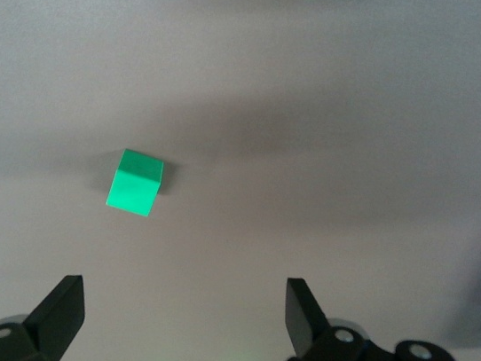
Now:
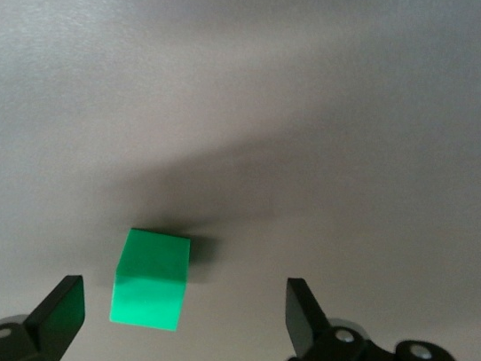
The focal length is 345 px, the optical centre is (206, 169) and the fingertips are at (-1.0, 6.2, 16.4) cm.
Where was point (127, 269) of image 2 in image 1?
[123, 171]
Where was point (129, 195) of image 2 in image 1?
[130, 125]
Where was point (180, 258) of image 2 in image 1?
[157, 170]
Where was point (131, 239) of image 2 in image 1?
[126, 155]
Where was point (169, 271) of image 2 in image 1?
[150, 175]
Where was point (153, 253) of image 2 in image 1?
[140, 165]
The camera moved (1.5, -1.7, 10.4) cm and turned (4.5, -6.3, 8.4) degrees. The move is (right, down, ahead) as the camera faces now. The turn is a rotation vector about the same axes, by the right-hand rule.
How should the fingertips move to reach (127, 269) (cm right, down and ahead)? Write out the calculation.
In image 1: (123, 171)
Lens distortion: small
Corrected for the turn = (123, 171) rotated by (-4.5, 6.3, -8.4) degrees = (165, 207)
Disparity in y = 207 − 269 = -62 px
Pixels from centre = 207 − 169 = 38 px
Depth = (focal length × move down − pixels from centre × move ahead) ÷ disparity = (345 × (-1.7) − 38 × 10.4) ÷ (-62) = (-586.5 − 395.2) ÷ (-62) = -981.7 ÷ (-62) = 15.8 cm
Right of the camera = (x − centre x) × depth ÷ focal length = (127 − 206) × 15.8 ÷ 345 = -3.6 cm
Down from the camera = (y − centre y) × depth ÷ focal length = (269 − 169) × 15.8 ÷ 345 = 4.6 cm
From the fingertips = (right, down, depth) − fingertips = (-3.6, 4.6, 15.8) − (-1.0, 6.2, 16.4) = (-2.6, -1.6, -0.6) cm
Between the fingers? maybe
